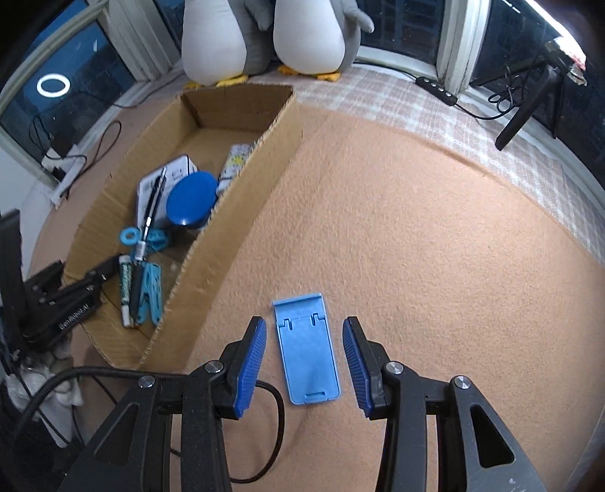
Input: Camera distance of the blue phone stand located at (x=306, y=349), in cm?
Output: 15.2 cm
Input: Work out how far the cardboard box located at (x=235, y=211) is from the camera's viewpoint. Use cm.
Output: 15.3 cm
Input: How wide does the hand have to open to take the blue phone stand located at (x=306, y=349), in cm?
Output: 3.6 cm
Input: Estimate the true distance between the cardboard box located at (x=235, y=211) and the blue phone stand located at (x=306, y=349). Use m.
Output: 0.107 m
